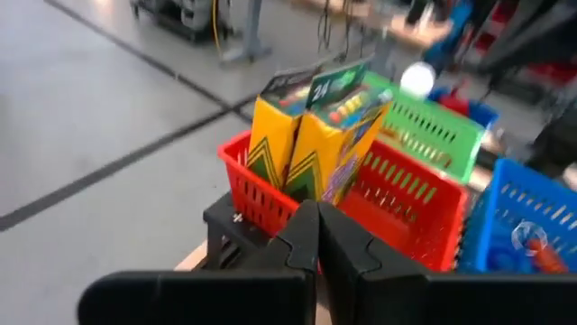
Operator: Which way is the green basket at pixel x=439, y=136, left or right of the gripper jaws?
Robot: The green basket at pixel x=439, y=136 is positioned to the gripper's right.
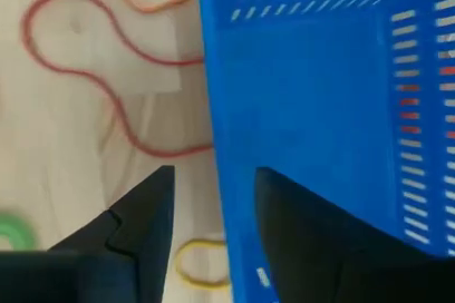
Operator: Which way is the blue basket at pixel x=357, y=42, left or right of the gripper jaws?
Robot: The blue basket at pixel x=357, y=42 is positioned to the gripper's right.
